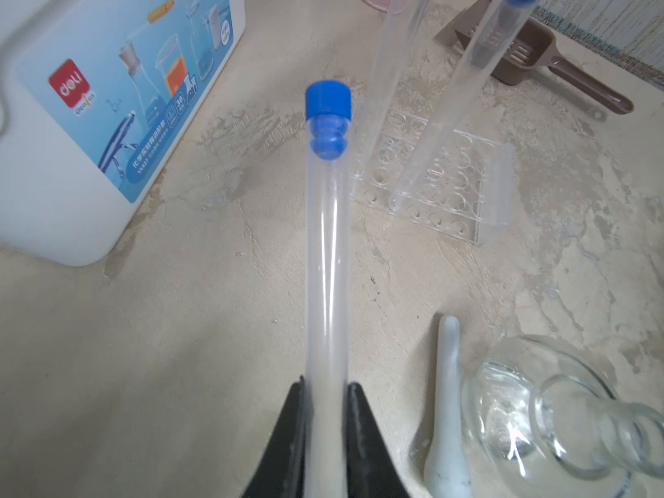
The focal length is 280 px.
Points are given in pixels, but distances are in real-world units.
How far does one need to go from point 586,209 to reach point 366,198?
206mm

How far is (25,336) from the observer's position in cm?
17.4

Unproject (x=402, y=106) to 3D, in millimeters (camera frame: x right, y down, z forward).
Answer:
(71, -136, 280)

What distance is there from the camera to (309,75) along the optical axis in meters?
0.281

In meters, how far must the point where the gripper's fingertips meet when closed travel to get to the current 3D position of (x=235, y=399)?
0.106

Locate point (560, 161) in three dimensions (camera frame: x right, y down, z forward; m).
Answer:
(0.225, -0.081, 0.276)

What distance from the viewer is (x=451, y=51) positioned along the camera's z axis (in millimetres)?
320

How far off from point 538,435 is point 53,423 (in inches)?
10.18

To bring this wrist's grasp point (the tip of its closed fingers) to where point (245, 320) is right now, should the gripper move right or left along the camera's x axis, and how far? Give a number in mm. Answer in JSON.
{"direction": "left", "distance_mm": 57}

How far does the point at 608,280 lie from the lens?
0.233 m

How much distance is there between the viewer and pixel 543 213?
0.251 m

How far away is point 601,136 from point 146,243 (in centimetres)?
44.3

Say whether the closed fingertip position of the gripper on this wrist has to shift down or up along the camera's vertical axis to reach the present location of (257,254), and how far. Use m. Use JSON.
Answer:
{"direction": "up", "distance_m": 0.045}

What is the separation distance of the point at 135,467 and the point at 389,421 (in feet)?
0.485

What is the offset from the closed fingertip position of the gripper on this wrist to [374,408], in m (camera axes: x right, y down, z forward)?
(0.029, 0.047, 0.086)

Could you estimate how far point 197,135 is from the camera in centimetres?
24.1

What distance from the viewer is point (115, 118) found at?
15.8 cm

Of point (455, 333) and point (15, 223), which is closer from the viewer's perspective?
point (15, 223)

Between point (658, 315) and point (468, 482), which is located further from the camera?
point (658, 315)

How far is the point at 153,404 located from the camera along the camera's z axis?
169mm

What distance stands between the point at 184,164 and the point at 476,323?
259 millimetres

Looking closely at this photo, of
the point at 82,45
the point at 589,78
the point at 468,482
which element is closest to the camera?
the point at 82,45

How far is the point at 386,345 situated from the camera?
19.5cm

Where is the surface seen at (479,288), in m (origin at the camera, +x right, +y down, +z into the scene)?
(0.114, 0.028, 0.219)

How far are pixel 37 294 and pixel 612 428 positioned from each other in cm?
31.6

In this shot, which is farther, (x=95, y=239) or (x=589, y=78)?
(x=589, y=78)

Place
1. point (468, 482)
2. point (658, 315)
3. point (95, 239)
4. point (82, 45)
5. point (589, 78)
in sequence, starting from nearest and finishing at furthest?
point (82, 45) → point (468, 482) → point (95, 239) → point (658, 315) → point (589, 78)
